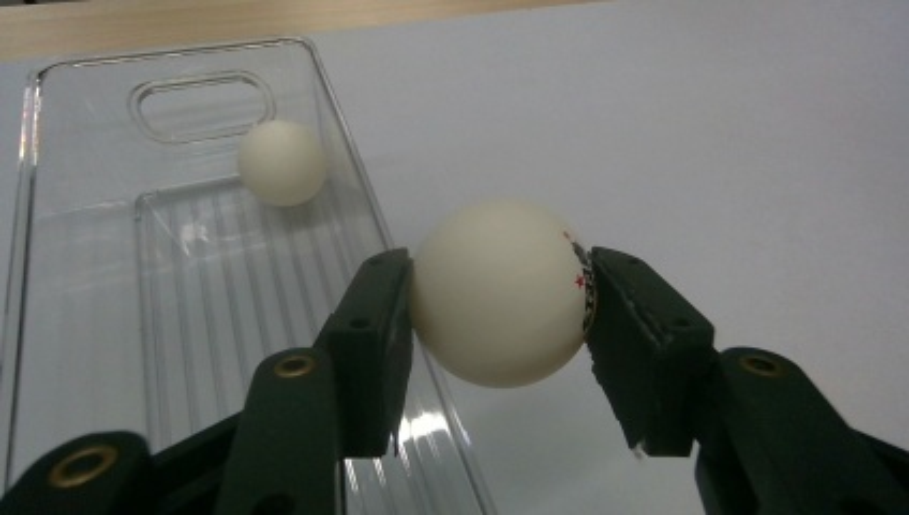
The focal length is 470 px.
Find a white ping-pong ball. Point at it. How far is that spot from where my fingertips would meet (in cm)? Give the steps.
Where the fingertips would meet: at (494, 288), depth ≈ 11.4 cm
White ping-pong ball: at (498, 292), depth ≈ 7.1 cm
Forward = object depth − fingertip depth = 7.1 − 11.4 = -4.3 cm
Right of the fingertips ≈ -0.3 cm
Down from the fingertips ≈ -0.2 cm
Straight-line distance = √(forward² + right² + down²) = √((-4.3)² + (-0.3)² + (-0.2)²) = 4.3 cm
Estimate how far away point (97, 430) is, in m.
0.174
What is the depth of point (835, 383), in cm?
22.1
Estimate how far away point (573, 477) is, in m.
0.184
